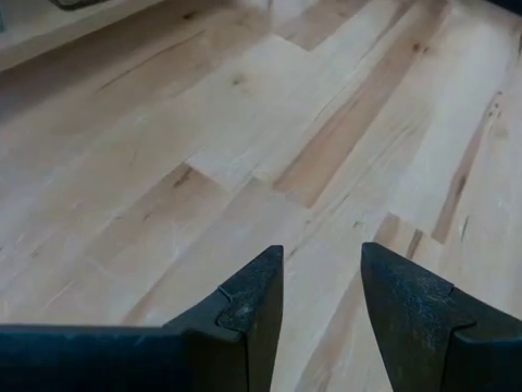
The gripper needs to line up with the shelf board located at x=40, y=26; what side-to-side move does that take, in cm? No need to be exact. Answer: 16 cm left
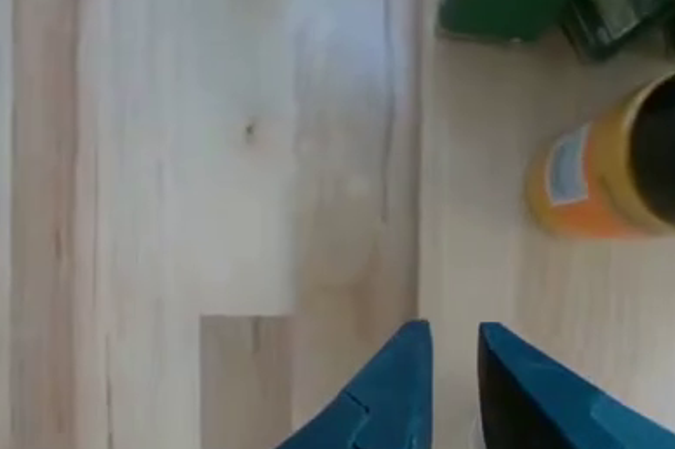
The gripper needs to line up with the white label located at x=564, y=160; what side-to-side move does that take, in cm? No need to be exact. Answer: 4 cm right
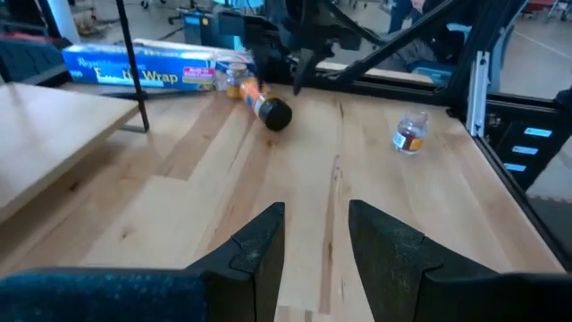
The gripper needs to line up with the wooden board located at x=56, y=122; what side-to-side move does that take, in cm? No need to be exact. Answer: 28 cm left
